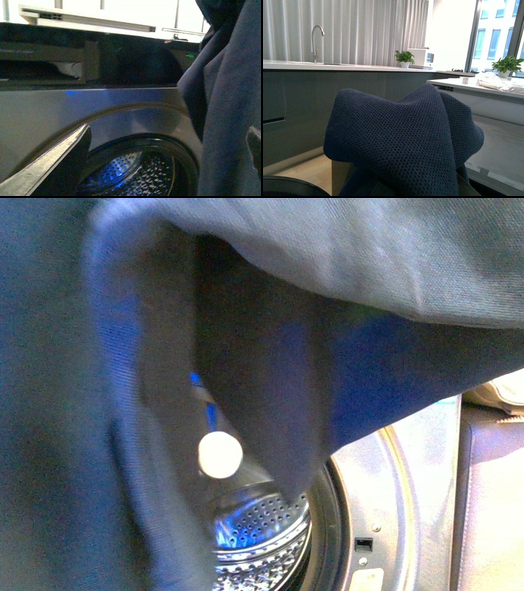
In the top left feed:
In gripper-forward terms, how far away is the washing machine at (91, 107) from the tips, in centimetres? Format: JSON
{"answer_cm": 17.1}
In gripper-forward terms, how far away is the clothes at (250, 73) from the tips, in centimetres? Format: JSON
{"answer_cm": 7.6}
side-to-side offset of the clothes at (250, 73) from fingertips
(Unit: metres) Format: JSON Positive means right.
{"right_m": 0.080}
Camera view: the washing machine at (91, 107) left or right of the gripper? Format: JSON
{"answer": "left"}
